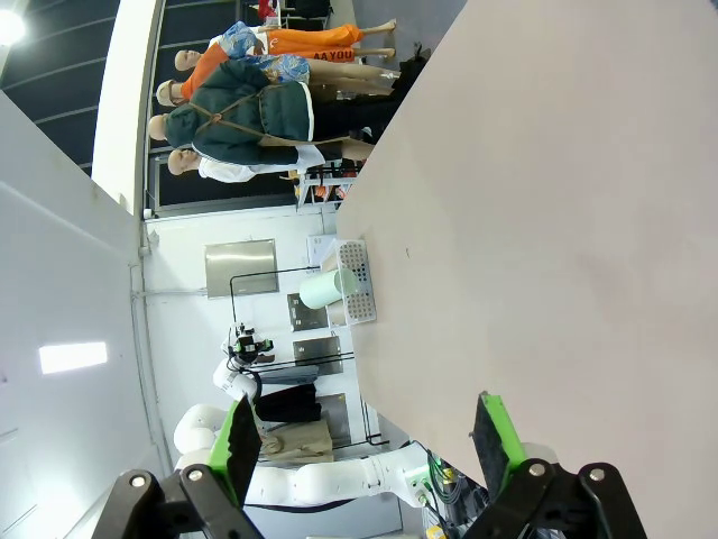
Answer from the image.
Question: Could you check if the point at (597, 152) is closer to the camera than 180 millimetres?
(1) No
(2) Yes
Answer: 1

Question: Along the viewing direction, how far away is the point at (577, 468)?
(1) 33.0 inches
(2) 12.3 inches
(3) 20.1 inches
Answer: 2

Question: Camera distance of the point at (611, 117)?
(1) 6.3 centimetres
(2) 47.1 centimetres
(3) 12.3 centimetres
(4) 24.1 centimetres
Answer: 4

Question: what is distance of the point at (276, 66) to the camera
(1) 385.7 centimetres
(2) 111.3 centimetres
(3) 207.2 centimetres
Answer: 3

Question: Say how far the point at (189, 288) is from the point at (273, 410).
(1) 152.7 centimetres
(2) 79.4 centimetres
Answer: 1

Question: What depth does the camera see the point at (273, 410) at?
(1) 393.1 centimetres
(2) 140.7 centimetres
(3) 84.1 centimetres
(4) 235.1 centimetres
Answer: 1

